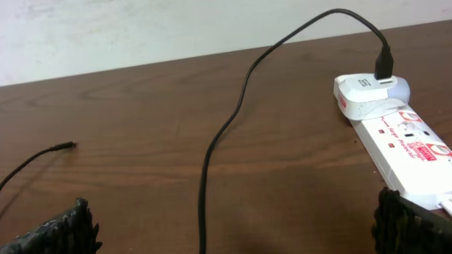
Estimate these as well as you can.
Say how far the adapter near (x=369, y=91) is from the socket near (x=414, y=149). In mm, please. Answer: Roughly 73 mm in a straight line.
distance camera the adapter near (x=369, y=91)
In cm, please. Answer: Estimated at 30.3 cm.
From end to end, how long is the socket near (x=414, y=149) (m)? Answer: It comes to about 0.105 m.
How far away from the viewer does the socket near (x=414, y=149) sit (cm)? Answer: Approximately 26.6 cm.
